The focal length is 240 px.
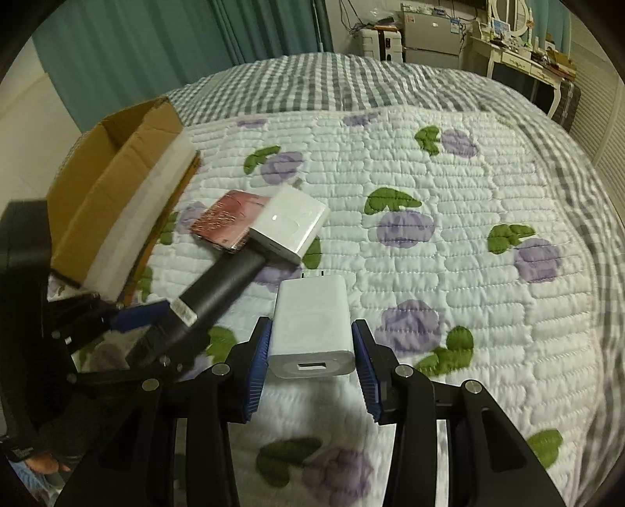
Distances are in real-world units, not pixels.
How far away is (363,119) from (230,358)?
0.878 feet

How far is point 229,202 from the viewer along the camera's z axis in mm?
222

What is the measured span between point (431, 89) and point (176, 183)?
0.381 m

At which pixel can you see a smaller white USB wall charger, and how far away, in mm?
(313, 328), 104 mm

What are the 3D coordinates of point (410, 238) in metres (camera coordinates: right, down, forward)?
(0.078, -0.018, 0.178)

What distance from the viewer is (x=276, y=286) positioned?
0.188 m

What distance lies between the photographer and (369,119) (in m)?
0.234

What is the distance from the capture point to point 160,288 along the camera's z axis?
0.663ft

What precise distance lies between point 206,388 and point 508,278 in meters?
0.183

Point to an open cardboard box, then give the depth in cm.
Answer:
(113, 187), 15.1 cm

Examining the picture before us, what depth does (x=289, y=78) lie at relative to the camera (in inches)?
11.89

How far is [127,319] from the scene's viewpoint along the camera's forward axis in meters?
0.132

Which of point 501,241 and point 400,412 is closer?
point 400,412

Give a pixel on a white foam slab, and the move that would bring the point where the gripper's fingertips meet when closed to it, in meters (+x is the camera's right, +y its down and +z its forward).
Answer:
[145, 218], offset (-0.170, -0.080, 0.070)

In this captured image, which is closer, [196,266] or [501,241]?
[501,241]

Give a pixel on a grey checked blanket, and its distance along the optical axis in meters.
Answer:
(332, 86), 0.277 meters

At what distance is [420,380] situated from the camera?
0.226 feet

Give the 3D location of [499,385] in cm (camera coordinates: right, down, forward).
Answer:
(11.6, 7.7, 10.0)

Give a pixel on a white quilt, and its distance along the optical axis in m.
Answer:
[449,254], 0.160 m

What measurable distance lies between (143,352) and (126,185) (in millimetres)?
148

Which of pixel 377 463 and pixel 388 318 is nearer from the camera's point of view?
pixel 377 463

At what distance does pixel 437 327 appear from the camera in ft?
0.449
